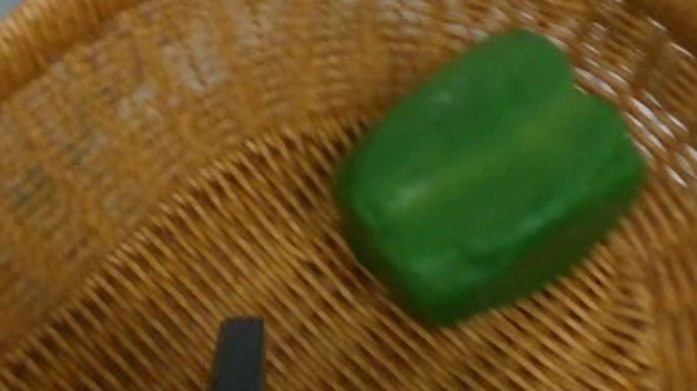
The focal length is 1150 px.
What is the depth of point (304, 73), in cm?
37.8
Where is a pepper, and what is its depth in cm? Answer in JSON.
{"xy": [489, 173], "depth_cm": 29.9}
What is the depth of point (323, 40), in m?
0.374
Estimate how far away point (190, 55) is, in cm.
36.5
